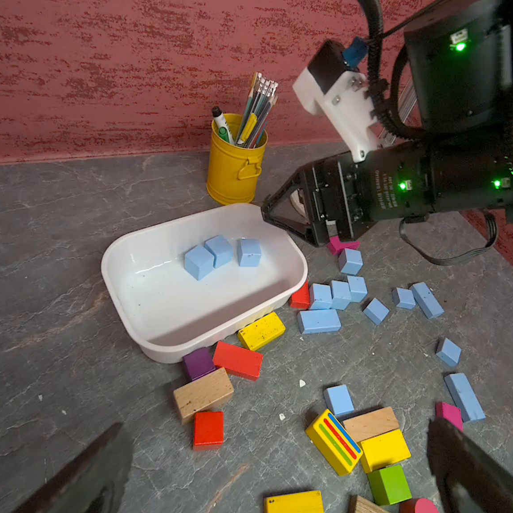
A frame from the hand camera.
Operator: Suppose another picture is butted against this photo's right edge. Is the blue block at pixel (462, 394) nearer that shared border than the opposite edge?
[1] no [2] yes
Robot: 2
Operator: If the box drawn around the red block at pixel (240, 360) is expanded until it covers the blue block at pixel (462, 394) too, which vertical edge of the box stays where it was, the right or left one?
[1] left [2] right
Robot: 1
